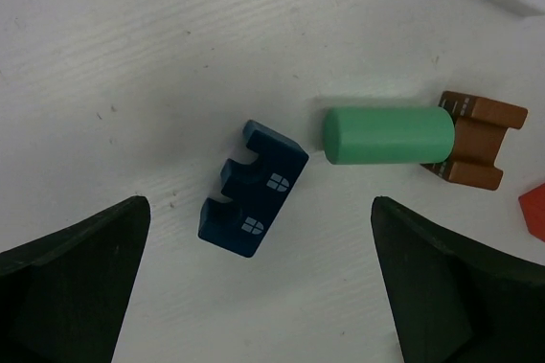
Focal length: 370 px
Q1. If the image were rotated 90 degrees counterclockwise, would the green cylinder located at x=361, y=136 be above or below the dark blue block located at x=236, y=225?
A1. Above

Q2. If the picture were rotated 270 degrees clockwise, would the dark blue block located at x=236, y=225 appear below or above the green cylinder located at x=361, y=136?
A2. Below

